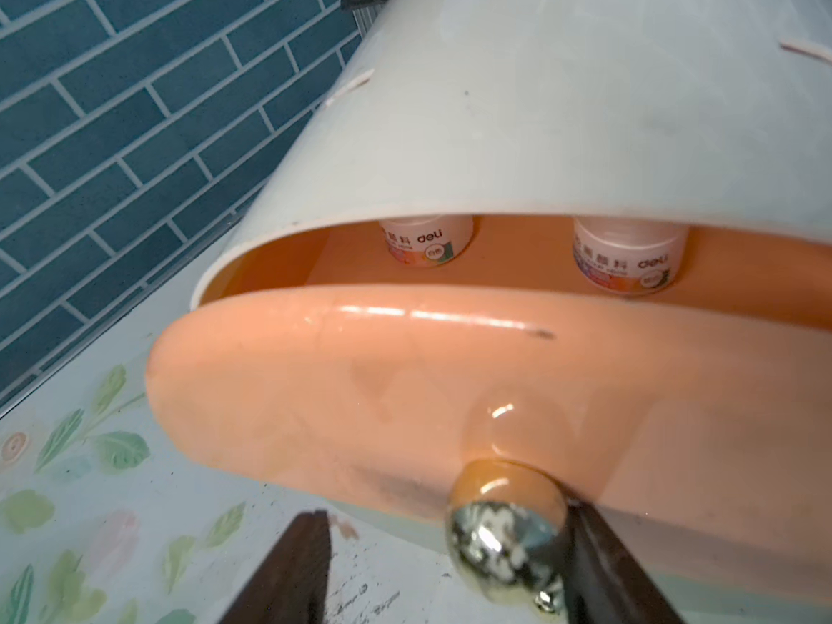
Query: Measure the sideways offset of the knob at (x=508, y=538) from the jaws. Answer in cm. Format: JSON Use signs: + is left.
Result: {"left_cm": -1.2}
